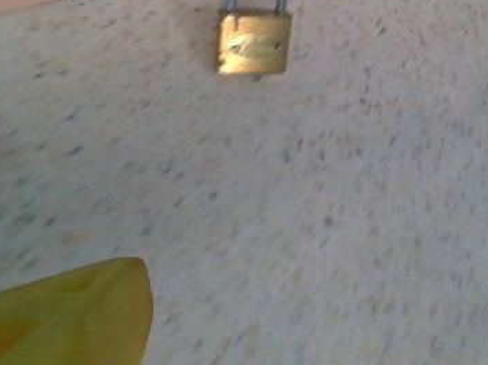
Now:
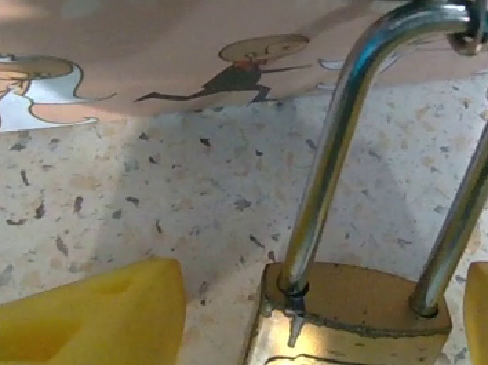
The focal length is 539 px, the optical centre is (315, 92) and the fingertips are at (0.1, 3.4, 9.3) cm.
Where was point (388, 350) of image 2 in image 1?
[270, 24]
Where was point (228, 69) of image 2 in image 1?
out of view
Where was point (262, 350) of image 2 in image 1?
[225, 37]
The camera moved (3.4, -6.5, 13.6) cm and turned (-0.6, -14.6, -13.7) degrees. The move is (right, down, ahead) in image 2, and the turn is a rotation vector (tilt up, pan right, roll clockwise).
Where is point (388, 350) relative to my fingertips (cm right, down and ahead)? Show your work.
In image 1: (270, 24)
Lens distortion: small
Without the rotation = (270, 24) rotated by (0.6, 14.6, 13.7) degrees = (426, 25)
Disparity in y = 25 − 350 = -325 px
Pixels from centre = 25 − 92 = -67 px
Depth = (focal length × move down − pixels from centre × move ahead) / disparity = (539 × (-6.5) − (-67) × 13.6) / (-325) = (-3503.5 − (-911.2)) / (-325) = -2592.3 / (-325) = 8.0 cm
Right of the camera = (x − centre x) × depth / focal length = (388 − 315) × 8.0 / 539 = 1.1 cm
Down from the camera = (y − centre y) × depth / focal length = (350 − 92) × 8.0 / 539 = 3.8 cm
Offset = (right, down, depth) − fingertips = (1.1, 3.8, 8.0) − (0.1, 3.4, 9.3) = (1.0, 0.4, -1.3) cm
Between the fingers? yes
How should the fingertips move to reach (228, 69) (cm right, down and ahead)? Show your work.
In image 1: out of view, so can't triangulate
Estimated depth ≈ 8.4 cm
Right of the camera = (x − centre x) × depth / focal length = (228 − 315) × 8.4 / 539 = -1.4 cm
Down from the camera = (y − centre y) × depth / focal length = (69 − 92) × 8.4 / 539 = -0.4 cm
Offset = (right, down, depth) − fingertips = (-1.4, -0.4, 8.4) − (0.1, 3.4, 9.3) = (-1.5, -3.8, -0.9) cm
Between the fingers? no
